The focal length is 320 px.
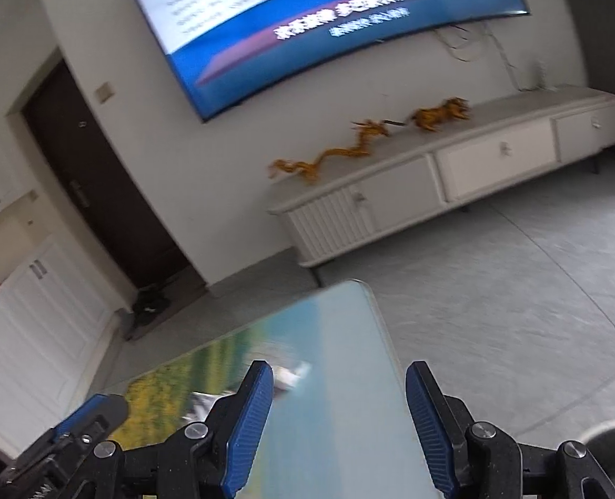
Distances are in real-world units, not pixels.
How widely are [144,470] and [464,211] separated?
1.513 m

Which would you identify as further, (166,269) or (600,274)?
(166,269)

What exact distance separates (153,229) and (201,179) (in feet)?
3.393

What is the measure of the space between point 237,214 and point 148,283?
55.66 inches

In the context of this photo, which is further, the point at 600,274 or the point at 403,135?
the point at 403,135

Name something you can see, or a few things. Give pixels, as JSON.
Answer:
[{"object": "white trash", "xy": [202, 405]}]

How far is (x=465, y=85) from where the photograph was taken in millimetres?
1215

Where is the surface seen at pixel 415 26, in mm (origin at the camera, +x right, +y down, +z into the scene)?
(400, -922, 1026)

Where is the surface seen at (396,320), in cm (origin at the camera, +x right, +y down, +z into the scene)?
(29.7, 23.5, 103.3)

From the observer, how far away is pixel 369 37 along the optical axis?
1.062 meters

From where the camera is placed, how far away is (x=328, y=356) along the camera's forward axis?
1.397 ft

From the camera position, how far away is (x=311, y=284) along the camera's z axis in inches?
56.54

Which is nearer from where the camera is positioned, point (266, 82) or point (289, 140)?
point (266, 82)

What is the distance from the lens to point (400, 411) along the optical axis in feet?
1.013

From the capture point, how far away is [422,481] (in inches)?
9.19

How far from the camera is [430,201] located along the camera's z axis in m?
1.196

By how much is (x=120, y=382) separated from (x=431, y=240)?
1855 millimetres

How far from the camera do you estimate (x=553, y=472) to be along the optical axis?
50 mm
